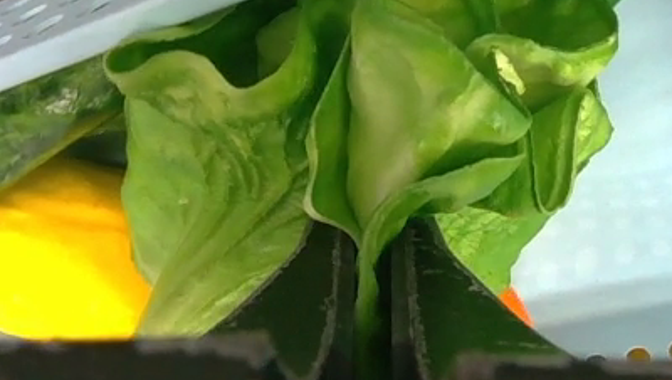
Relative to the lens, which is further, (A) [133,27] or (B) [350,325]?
(A) [133,27]

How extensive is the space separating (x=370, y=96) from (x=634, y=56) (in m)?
0.121

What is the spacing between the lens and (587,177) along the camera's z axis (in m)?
0.229

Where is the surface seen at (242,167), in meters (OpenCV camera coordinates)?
(-0.017, -0.004, 0.133)

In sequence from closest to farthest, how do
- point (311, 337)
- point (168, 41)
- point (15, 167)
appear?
point (311, 337), point (168, 41), point (15, 167)

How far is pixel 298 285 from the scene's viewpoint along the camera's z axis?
0.312ft

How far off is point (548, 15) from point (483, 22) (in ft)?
0.065

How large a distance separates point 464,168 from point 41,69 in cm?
7.6

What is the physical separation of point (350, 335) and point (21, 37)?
0.096 metres

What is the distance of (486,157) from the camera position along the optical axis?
112 millimetres

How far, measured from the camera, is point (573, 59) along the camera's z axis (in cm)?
13.1

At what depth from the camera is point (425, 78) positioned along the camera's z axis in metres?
0.104

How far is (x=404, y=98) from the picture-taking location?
0.345 ft

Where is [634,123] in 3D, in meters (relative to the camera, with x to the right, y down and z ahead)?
(0.090, -0.020, 0.213)

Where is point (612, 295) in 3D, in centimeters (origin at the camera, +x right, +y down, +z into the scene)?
(10.2, 3.8, 26.5)

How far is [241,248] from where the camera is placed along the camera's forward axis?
5.25 inches

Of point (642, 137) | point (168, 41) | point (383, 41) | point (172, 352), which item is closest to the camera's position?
point (172, 352)

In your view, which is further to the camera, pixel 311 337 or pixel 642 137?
pixel 642 137

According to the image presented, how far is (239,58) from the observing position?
0.135m

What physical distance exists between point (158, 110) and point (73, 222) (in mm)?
89

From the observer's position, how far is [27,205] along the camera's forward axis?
0.211 m

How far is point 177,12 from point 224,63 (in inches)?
0.65
